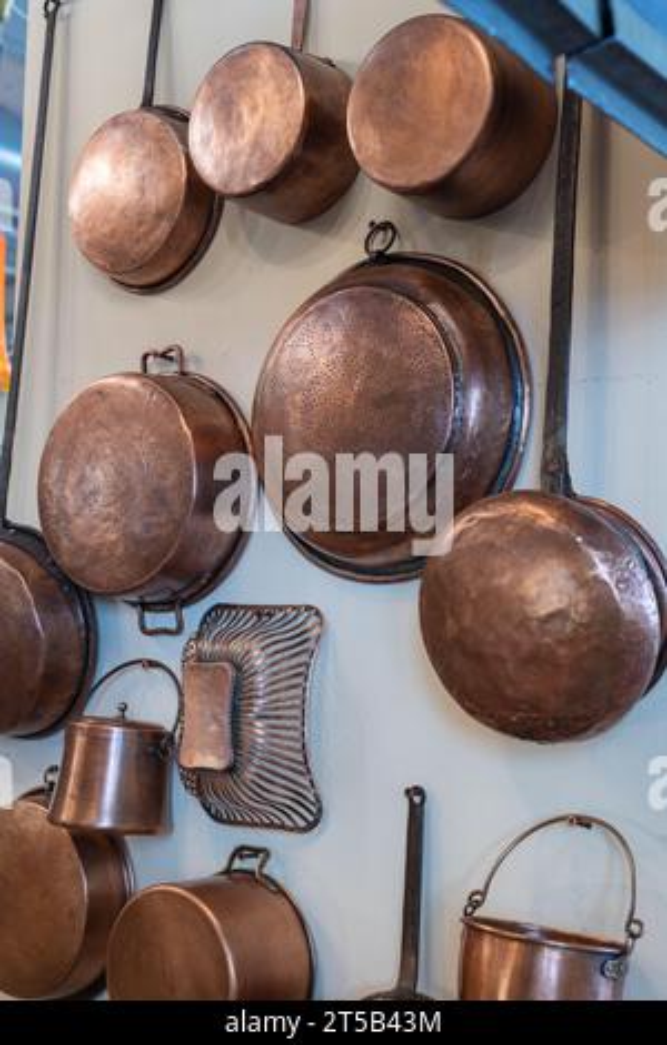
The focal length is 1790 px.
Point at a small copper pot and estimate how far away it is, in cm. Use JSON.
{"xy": [450, 116], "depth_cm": 188.8}
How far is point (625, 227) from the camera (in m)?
1.882
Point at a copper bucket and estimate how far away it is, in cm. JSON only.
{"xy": [541, 946], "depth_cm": 171.9}
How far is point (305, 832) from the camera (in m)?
2.053
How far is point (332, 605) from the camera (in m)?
2.077
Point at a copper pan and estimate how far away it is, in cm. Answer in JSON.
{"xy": [396, 396], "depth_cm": 195.3}
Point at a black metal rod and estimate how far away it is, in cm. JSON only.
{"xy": [561, 301], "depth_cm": 184.4}
